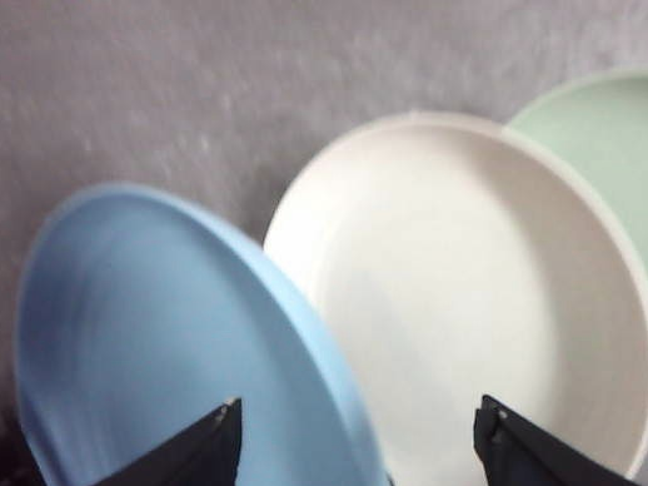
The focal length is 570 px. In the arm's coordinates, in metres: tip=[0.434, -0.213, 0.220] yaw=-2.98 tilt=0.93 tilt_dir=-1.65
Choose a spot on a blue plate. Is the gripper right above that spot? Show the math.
Blue plate: at (158, 316)
Spot straight below the gripper: (336, 443)
Error right in the image: about -0.055 m
Error up in the image: about 0.059 m
Image right, in the arm's axes = (cos(yaw), sin(yaw)) = (cos(-2.98), sin(-2.98)) = (-0.987, -0.161)
Image up, in the arm's axes = (-sin(yaw), cos(yaw)) = (0.161, -0.987)
Move = error right * image right + error up * image up = -0.055 * (-0.987, -0.161) + 0.059 * (0.161, -0.987) = (0.064, -0.049) m
Target = tip + move = (0.434, -0.213) + (0.064, -0.049) = (0.498, -0.262) m
Distance to move = sqrt(0.064^2 + (-0.049)^2) = 0.081 m
Lined up (within 0.02 m)? 0.081 >= 0.02, so no
